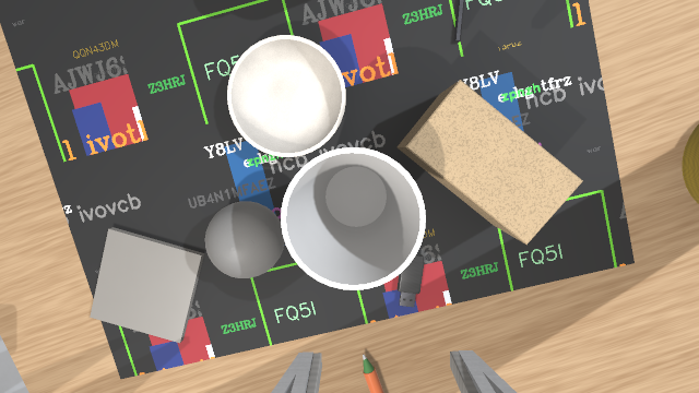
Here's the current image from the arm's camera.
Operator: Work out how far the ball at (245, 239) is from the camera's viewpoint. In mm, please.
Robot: 265 mm
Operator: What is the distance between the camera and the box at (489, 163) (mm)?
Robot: 243 mm
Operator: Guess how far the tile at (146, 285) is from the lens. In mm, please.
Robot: 322 mm
